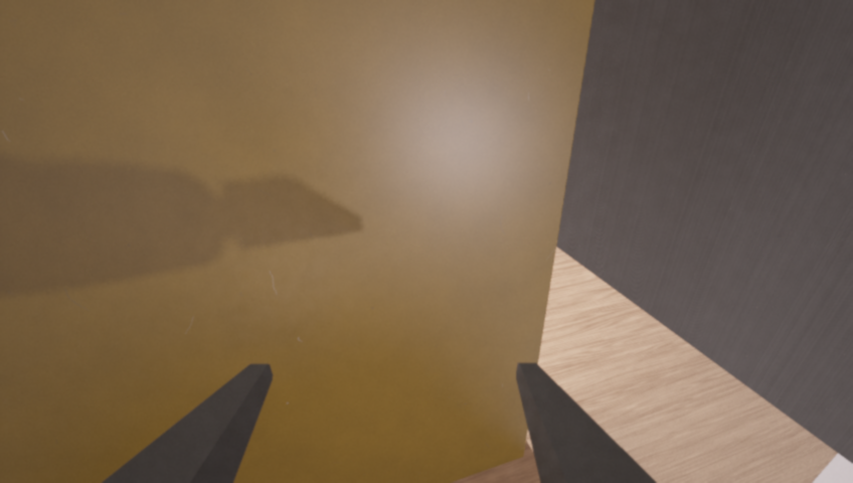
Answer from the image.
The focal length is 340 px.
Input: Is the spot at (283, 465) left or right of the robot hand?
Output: Hmm, left.
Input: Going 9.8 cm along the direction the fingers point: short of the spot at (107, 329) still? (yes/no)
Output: No.
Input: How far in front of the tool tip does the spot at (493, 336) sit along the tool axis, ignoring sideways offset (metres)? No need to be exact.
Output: Around 0.11 m forward.
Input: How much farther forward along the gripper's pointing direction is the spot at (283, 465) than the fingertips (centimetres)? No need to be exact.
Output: Approx. 6 cm.
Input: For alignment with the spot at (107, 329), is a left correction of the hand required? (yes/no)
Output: Yes.
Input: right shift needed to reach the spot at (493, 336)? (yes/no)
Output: Yes.
